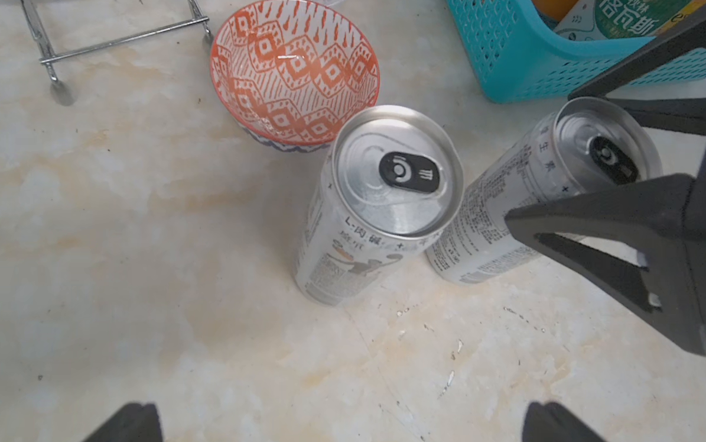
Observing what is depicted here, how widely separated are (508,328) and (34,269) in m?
0.31

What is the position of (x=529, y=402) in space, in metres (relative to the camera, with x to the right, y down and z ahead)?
(0.118, 0.113, 0.286)

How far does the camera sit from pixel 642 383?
313mm

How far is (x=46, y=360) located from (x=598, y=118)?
312mm

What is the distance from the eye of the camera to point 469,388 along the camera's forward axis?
278mm

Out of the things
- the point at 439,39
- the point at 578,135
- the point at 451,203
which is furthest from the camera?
the point at 439,39

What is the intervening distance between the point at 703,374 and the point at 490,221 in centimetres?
24.6

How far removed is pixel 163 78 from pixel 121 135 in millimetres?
53

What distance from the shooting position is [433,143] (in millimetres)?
162

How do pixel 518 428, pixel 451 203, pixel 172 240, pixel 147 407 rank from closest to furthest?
pixel 147 407 < pixel 451 203 < pixel 172 240 < pixel 518 428

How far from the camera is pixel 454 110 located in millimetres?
350

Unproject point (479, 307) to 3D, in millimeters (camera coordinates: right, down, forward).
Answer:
(90, 57, 298)

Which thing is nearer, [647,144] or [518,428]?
[647,144]

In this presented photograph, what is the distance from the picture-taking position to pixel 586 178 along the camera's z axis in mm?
174

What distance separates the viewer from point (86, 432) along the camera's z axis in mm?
217

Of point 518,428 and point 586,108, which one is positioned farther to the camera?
point 518,428

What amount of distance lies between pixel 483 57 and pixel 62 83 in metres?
0.32

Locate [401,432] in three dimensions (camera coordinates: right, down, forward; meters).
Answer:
(0.029, 0.121, 0.259)

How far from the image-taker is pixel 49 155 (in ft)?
0.83

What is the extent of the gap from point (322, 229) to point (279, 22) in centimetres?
18.3

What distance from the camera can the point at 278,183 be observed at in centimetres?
28.8

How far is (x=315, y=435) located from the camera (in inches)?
9.69

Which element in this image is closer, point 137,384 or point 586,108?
point 586,108
